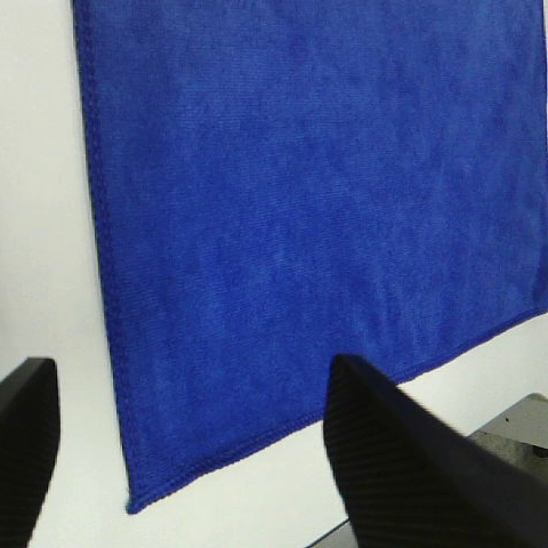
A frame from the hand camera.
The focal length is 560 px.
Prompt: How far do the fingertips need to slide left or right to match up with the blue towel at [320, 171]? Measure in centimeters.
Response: The lateral move that lines the hand up with the blue towel at [320, 171] is 5.7 cm to the right.

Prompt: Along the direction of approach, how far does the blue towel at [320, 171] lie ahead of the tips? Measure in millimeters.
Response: The remaining forward travel before the fingers are even with the blue towel at [320, 171] is 136 mm.

